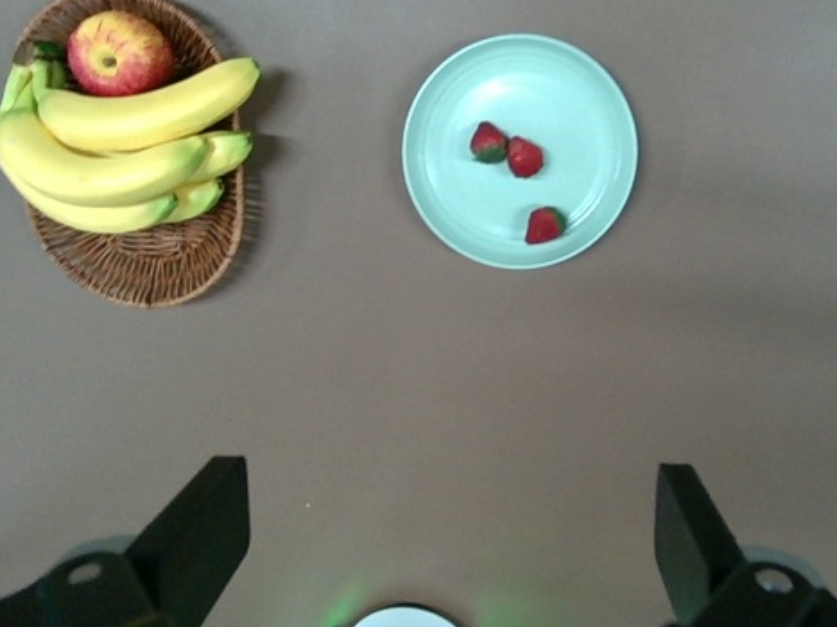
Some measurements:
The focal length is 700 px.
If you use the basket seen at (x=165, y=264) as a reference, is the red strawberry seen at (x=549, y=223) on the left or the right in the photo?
right
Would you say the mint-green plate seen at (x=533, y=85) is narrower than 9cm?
no
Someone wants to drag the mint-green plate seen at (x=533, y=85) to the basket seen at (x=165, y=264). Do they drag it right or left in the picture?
left
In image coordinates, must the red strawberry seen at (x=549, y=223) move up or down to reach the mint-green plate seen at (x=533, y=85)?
up
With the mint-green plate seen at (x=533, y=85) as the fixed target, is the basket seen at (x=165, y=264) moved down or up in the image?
up
